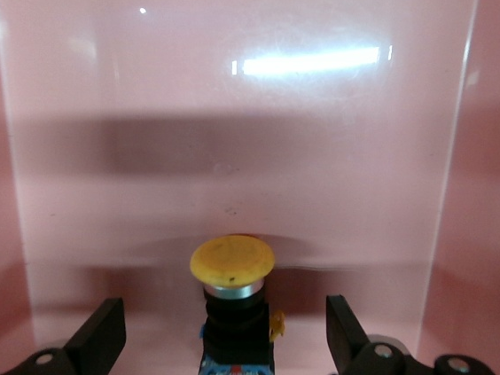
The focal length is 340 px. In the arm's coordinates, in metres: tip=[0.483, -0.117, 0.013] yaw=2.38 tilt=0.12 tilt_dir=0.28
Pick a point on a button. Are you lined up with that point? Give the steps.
Button: at (233, 309)
Spot straight below the gripper: (226, 302)
Gap right in the image ≈ 0.004 m
Gap up in the image ≈ 0.003 m
Image right, in the arm's axes = (cos(yaw), sin(yaw)) = (cos(2.38), sin(2.38)) = (-0.724, 0.690)
Image up, in the arm's axes = (-sin(yaw), cos(yaw)) = (-0.690, -0.724)
Move = gap right × image right + gap up × image up = 0.004 × (-0.724, 0.690) + 0.003 × (-0.690, -0.724) = (-0.005, 0.001) m
Target = tip + move = (0.483, -0.117) + (-0.005, 0.001) = (0.478, -0.116) m
Length of the move = √((-0.005)² + 0.001²) = 0.005 m
Lined up (within 0.02 m)? 0.005 < 0.02, so yes
